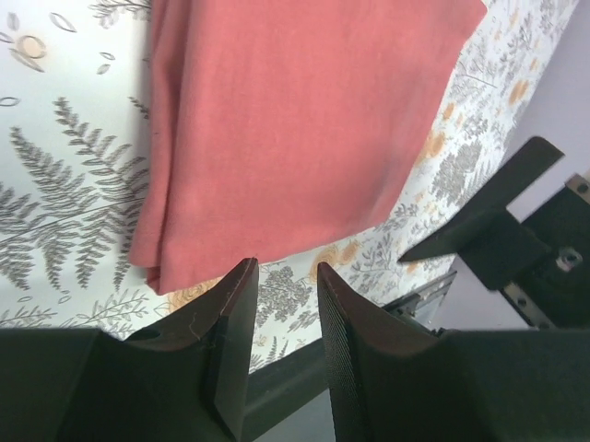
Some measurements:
Question: Looking at this photo, what's the depth of the surface at (x=455, y=111) in centimetres? Return JSON.
Answer: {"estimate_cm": 42.0}

Question: The surface at (x=494, y=168) and the surface at (x=257, y=401): which of them is farther from the lens? Return JSON.
Answer: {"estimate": "surface at (x=494, y=168)"}

Question: the depth at the surface at (x=110, y=172) in centimetres? Return JSON.
Answer: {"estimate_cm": 16.6}

Question: how far is the surface at (x=257, y=401) from the surface at (x=110, y=172) in real life
(in centimetres) Return JSON.
Answer: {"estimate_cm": 30.2}

Question: More than 20 cm between the camera and the surface at (x=160, y=98)? Return JSON.
Answer: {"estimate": false}

